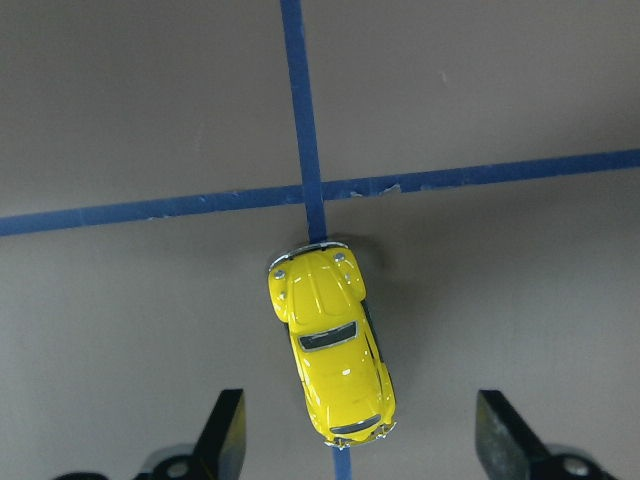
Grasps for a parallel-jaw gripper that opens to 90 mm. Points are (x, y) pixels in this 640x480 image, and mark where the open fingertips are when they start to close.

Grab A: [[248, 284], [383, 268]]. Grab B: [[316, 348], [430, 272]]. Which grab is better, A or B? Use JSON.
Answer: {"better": "A", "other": "finger_hits_object"}

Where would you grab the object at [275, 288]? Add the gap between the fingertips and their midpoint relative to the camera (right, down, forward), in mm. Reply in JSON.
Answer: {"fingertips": [[276, 352], [389, 317]], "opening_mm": 61, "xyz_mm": [5, 50, 240]}

